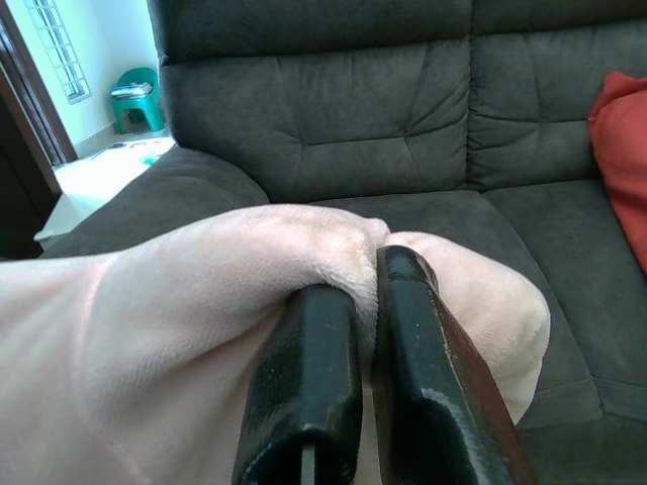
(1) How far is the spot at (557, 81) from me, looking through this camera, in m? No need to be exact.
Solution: about 0.86 m
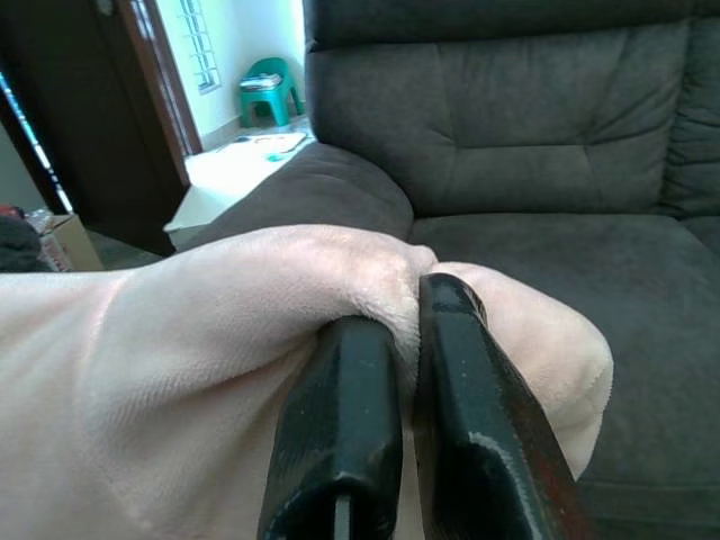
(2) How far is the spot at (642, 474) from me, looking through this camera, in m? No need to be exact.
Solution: about 0.45 m
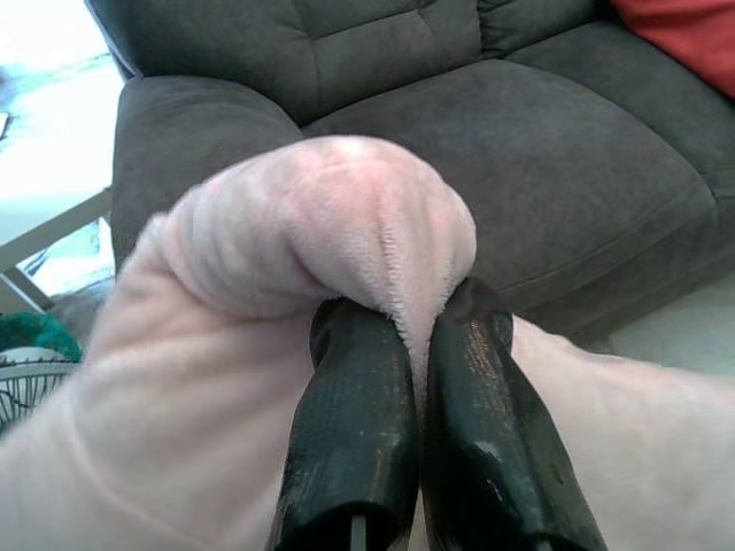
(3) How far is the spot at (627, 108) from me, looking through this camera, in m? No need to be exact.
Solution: about 0.75 m
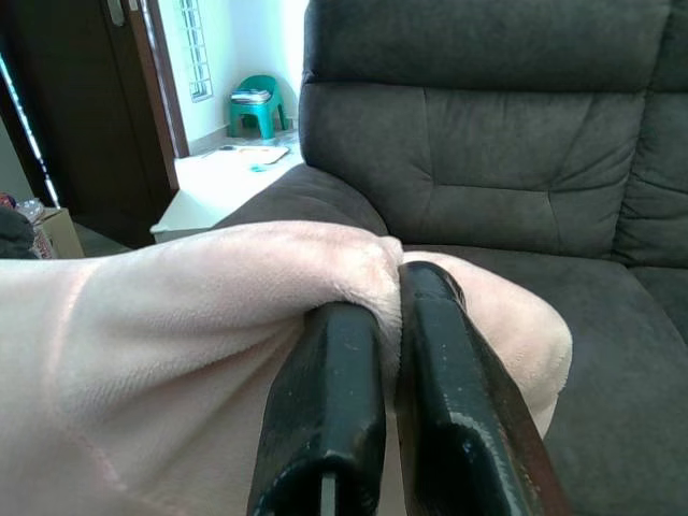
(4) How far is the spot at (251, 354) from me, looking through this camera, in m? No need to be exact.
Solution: about 0.09 m
